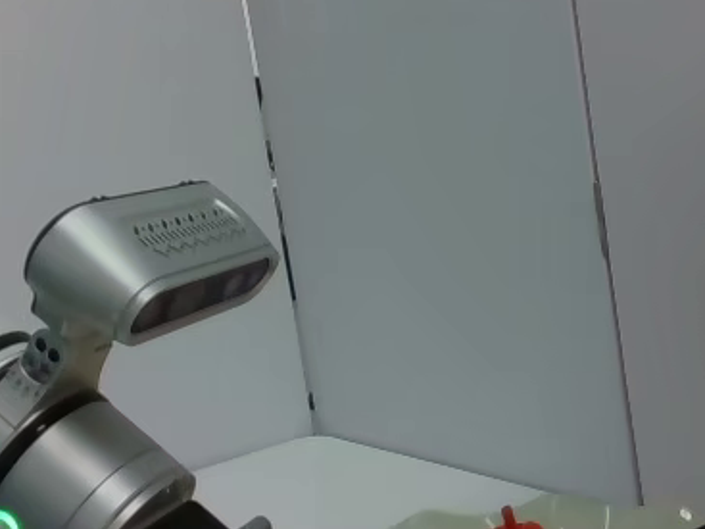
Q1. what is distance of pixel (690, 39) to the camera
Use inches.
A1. About 24.2 inches

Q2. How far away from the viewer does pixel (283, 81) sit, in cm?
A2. About 97.7 centimeters

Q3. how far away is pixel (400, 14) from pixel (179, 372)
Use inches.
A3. About 14.3 inches

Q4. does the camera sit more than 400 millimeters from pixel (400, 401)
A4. Yes

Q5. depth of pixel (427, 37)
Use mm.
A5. About 804 millimeters

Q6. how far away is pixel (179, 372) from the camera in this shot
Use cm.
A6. About 99.2 centimeters

